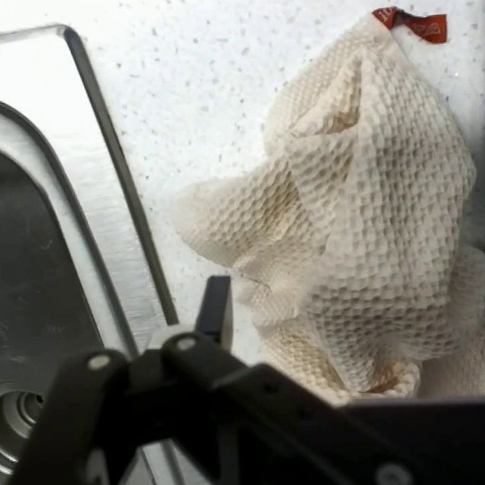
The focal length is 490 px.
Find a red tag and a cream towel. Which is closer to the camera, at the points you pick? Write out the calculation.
Red tag: at (426, 29), depth ≈ 23.1 cm
Cream towel: at (395, 222), depth ≈ 18.4 cm
Compare the depths: 18.4 < 23.1
Answer: cream towel
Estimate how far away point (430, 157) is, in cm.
19.3
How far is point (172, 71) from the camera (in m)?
0.24
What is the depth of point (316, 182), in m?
0.19
